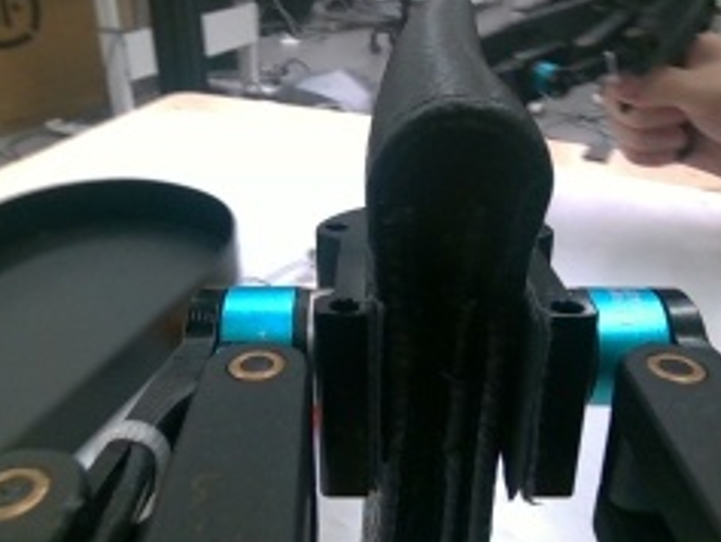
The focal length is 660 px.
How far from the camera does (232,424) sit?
0.064m

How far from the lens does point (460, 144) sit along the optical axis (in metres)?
0.075

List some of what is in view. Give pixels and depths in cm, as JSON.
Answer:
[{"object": "case", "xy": [457, 199], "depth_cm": 7.7}]

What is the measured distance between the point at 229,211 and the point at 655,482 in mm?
330

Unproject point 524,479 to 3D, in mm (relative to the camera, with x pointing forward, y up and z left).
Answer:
(87, -27, -22)

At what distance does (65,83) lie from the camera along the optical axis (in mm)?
2424

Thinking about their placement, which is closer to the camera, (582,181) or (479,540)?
(479,540)

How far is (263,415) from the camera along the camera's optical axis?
0.216 feet

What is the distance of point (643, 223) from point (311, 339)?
40.1 cm

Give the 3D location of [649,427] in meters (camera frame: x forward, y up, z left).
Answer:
(0.066, -0.016, -0.029)

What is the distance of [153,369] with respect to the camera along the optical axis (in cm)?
28.9

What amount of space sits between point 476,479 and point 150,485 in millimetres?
42

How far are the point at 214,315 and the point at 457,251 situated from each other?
3.4cm

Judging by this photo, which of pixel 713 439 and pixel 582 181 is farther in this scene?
pixel 582 181

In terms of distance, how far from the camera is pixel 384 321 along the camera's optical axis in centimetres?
8.3

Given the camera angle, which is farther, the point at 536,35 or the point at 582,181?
the point at 582,181

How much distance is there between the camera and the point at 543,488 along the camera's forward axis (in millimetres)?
86

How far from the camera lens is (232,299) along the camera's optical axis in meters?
0.092
